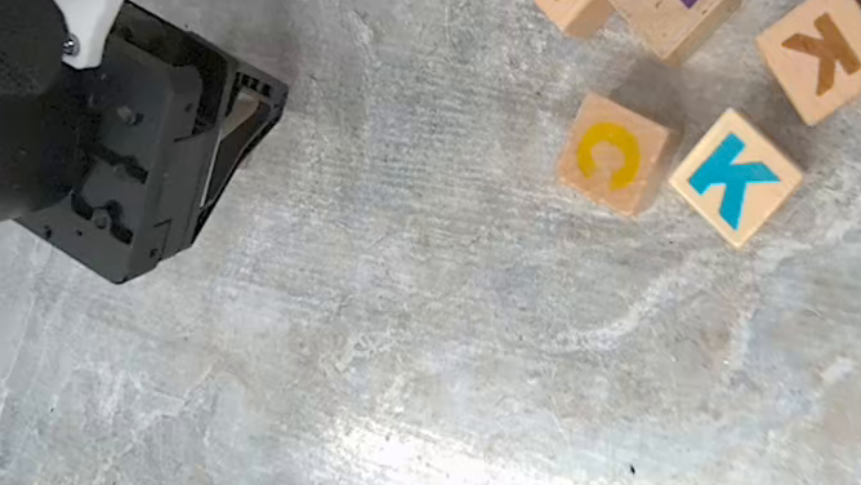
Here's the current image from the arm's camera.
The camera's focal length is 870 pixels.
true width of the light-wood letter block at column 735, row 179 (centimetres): 3.0
